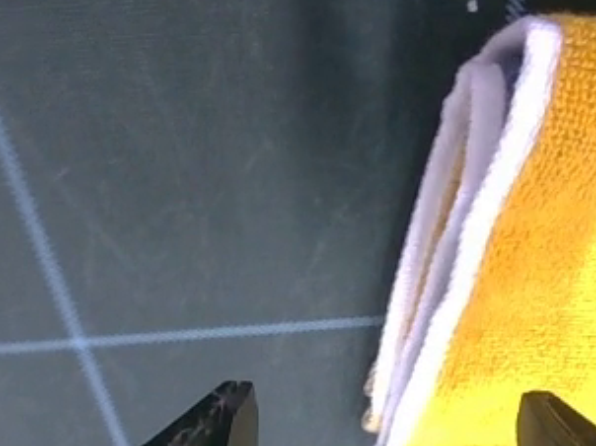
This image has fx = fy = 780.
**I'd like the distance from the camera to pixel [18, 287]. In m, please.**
About 0.190 metres.

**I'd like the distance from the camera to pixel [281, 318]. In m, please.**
About 0.190 metres.

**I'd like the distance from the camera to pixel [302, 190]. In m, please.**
About 0.171 metres.

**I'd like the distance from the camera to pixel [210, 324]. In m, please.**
About 0.193 metres.

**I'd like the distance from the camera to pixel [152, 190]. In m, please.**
About 0.174 metres.

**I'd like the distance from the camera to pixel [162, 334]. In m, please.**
About 0.195 metres.

